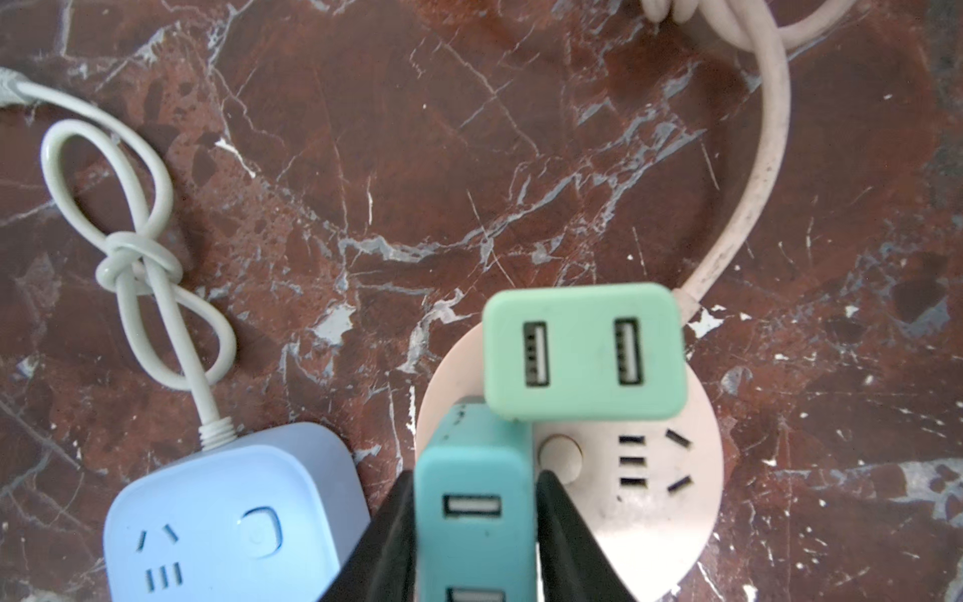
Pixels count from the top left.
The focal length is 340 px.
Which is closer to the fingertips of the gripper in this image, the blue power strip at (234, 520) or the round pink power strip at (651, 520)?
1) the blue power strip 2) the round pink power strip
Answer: 2
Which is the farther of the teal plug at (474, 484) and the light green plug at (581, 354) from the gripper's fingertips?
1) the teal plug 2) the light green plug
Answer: 2
